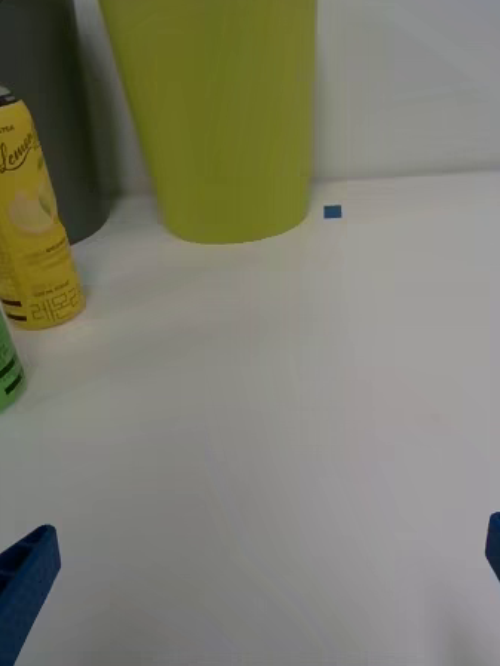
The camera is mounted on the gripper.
Query: From the camera's viewpoint, is pixel x=147, y=138 closer in than pixel x=103, y=335?
Result: No
Query: From the camera's viewpoint, is pixel x=201, y=340 closer in than pixel x=367, y=175?
Result: Yes
Query: From the camera's viewpoint, is pixel x=104, y=159 closer in than pixel x=264, y=660?
Result: No
Query: please estimate depth for pixel x=66, y=208
Round it. Spell it out.
Result: Sixty centimetres
Query: Estimate, in the real 3D scene, the distance from pixel x=104, y=159 to pixel x=103, y=335. Round it. Spell it out.
Result: Thirty-five centimetres
